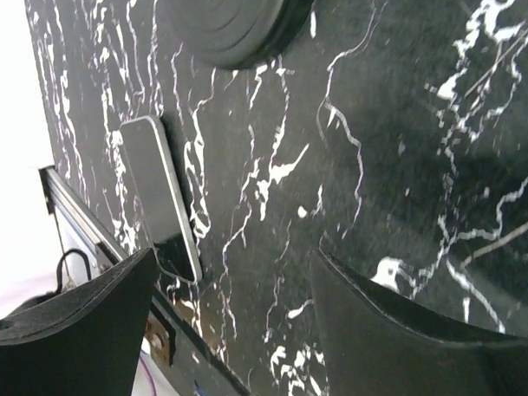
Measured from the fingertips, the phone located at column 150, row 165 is nineteen centimetres away.
